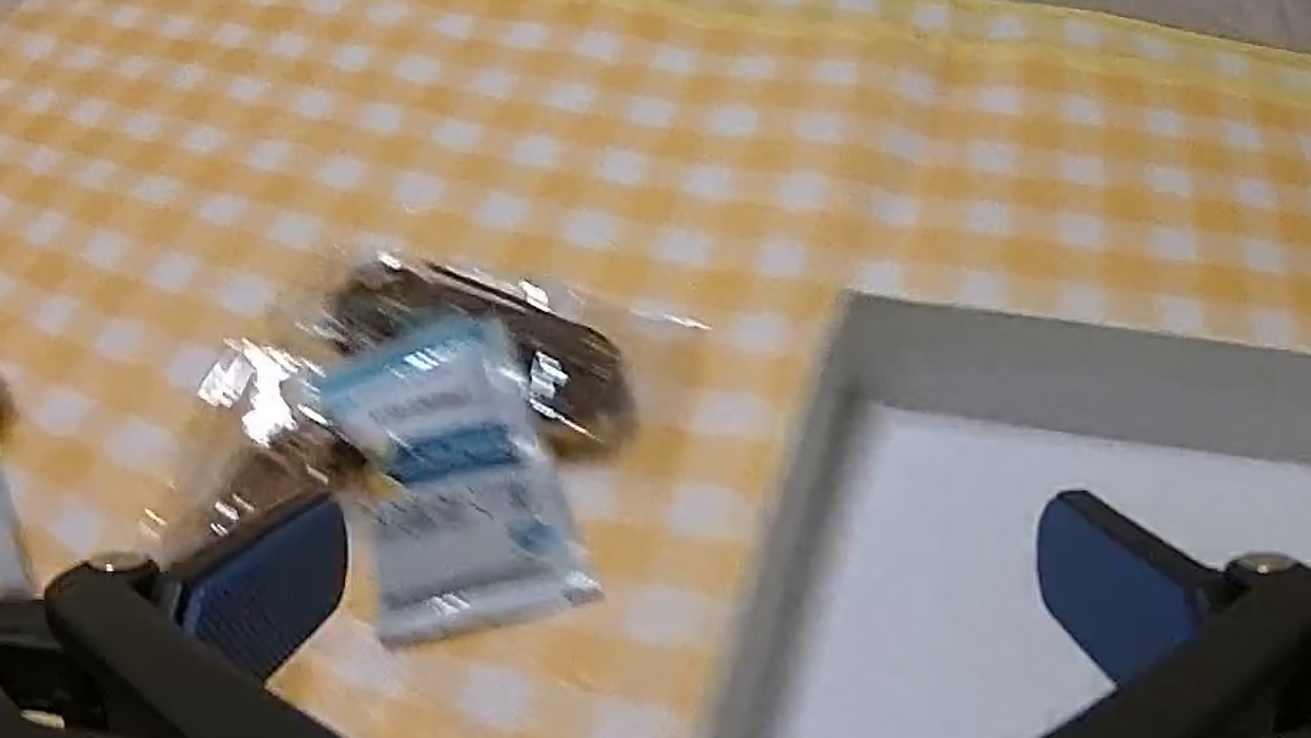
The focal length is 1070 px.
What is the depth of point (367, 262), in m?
0.414
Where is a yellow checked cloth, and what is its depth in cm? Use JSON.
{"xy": [154, 154], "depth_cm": 45.6}
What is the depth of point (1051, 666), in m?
0.278
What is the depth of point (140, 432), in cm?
34.3
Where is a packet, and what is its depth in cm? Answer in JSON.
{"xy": [473, 525], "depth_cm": 31.2}
